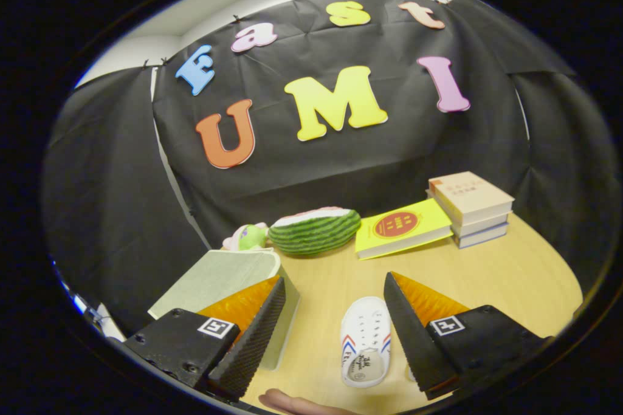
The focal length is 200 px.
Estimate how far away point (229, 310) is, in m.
0.090
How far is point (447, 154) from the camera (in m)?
0.732
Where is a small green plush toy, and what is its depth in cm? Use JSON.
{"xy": [248, 237], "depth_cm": 64.1}
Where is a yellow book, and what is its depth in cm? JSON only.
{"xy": [403, 227], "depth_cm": 55.3}
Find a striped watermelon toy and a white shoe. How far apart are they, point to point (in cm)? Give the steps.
Striped watermelon toy: at (315, 230), depth ≈ 57.4 cm
White shoe: at (366, 341), depth ≈ 22.6 cm
Difference across the image ≈ 18.0 cm
Depth difference = 57.4 - 22.6 = 34.8 cm
Total distance = √(difference across the image² + depth difference²) = √(18.0² + 34.8²) = 39.2 cm
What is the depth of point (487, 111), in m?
0.619
